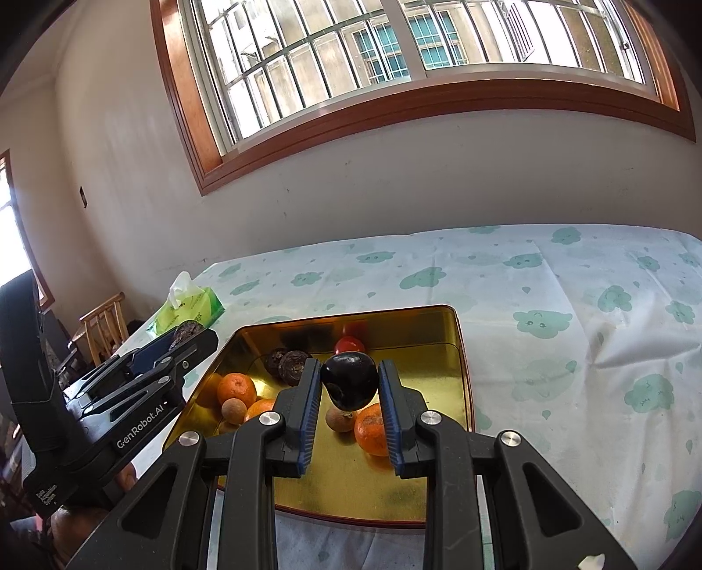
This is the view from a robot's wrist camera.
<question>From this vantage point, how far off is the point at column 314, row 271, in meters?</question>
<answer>0.490 meters.</answer>
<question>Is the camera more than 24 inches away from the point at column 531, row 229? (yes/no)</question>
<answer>No.</answer>
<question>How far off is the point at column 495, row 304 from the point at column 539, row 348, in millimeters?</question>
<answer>83 millimeters.</answer>
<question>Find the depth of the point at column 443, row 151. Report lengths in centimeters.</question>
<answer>48.6 centimeters.</answer>
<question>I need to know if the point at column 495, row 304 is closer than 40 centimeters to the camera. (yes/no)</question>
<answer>Yes.</answer>
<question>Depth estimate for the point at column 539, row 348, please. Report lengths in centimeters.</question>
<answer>20.7 centimeters.</answer>
